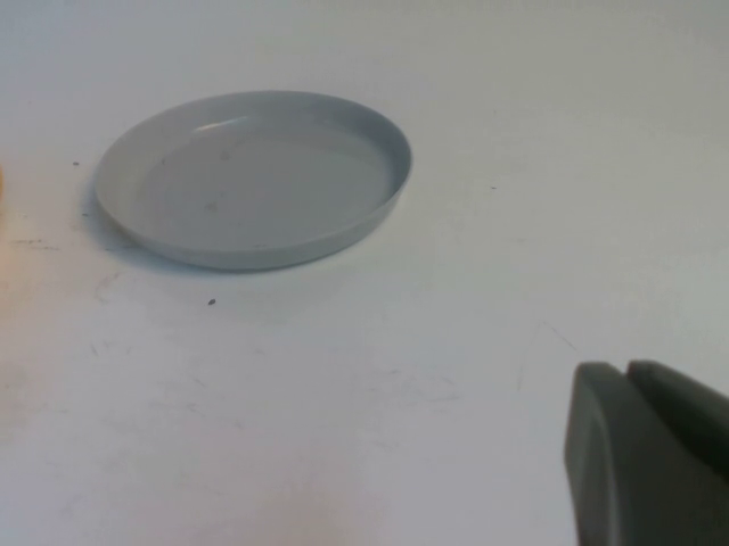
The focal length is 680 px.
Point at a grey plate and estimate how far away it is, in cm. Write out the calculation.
Position in the image: (267, 179)
Endpoints: (96, 190), (408, 171)
Size in the image = √((408 - 96)² + (190 - 171)²) = 313 px
True size ≈ 18.2 cm
Depth = focal length · true size / size in the image = 680 · 18.2 / 313 = 39.5 cm
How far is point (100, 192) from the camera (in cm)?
39.2
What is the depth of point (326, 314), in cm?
33.2
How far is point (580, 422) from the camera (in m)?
0.12
